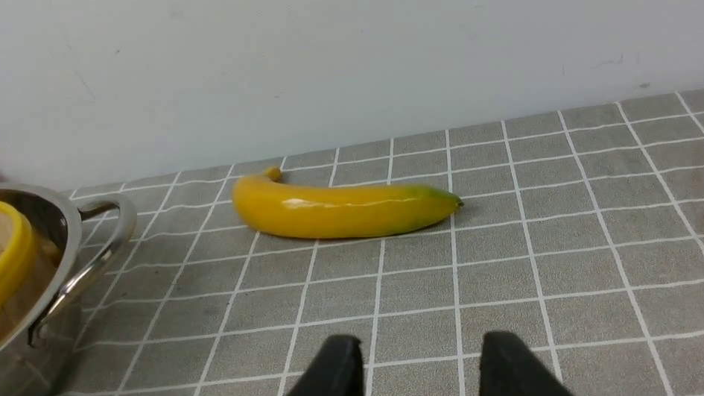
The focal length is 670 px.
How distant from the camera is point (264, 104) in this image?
1.885 ft

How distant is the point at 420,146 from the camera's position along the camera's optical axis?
21.95 inches

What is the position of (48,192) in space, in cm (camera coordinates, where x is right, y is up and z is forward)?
(-19.6, 0.3, 45.3)

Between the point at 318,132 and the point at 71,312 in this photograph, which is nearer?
the point at 71,312

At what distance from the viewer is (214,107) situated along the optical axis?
580 mm

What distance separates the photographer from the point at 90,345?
17.17 inches

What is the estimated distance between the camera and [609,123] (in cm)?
52.0

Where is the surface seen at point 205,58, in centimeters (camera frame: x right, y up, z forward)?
(-11.7, 11.2, 55.5)

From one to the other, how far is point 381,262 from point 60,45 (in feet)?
1.054

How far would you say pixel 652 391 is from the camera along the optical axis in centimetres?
30.9

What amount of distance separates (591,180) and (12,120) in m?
0.480

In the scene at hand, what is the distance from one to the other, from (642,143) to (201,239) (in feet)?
1.094

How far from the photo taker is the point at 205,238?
0.511 meters

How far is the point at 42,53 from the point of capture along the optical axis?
0.563 m

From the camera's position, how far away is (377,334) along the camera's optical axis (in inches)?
15.12

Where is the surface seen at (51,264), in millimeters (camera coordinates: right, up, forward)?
(-182, -40, 425)

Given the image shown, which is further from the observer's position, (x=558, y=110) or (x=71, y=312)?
(x=558, y=110)

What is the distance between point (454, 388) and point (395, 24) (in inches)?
11.77

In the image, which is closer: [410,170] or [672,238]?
[672,238]

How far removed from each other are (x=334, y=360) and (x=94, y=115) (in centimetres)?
54.3

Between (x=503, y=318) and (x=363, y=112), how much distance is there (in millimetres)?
257
